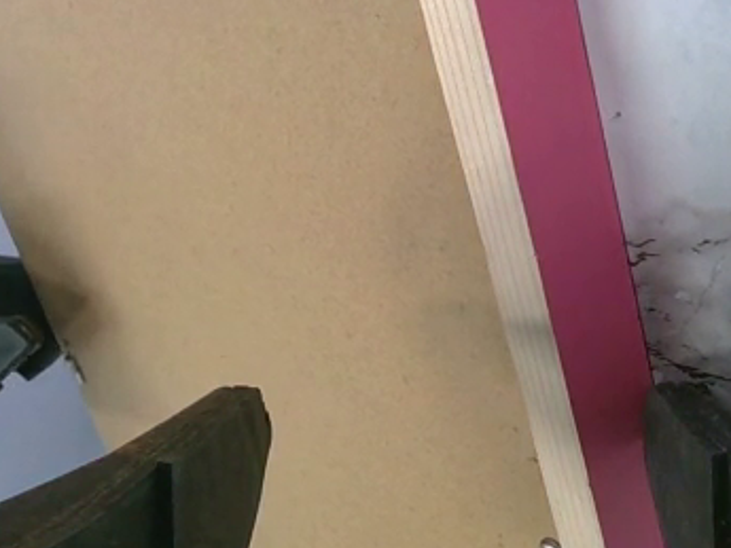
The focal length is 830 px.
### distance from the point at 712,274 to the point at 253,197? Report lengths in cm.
about 12.4 cm

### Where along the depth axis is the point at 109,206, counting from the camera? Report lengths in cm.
about 29.7 cm

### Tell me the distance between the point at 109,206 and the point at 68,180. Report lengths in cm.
about 3.2 cm

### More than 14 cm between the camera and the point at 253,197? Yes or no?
yes

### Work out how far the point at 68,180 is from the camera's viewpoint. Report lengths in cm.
about 31.9 cm

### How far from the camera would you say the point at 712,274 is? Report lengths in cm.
about 12.5 cm

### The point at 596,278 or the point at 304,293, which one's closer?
the point at 596,278

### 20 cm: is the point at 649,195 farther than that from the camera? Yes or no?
no

